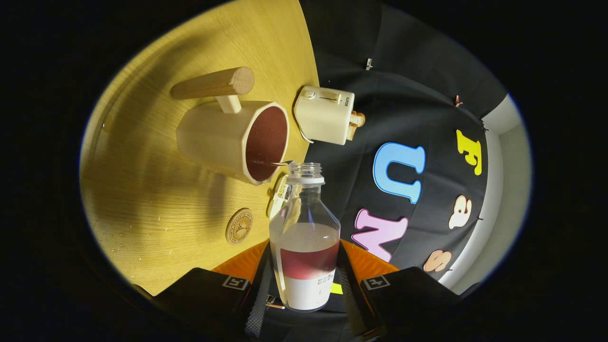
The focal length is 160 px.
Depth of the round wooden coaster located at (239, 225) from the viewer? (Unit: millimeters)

276 millimeters

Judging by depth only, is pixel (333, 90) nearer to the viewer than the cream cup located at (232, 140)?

no

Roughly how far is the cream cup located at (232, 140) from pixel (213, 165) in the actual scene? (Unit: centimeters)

4.2 centimeters

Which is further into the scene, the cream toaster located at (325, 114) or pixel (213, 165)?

the cream toaster located at (325, 114)

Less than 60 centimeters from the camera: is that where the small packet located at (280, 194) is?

yes

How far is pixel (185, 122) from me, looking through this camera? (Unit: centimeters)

11.1 centimeters

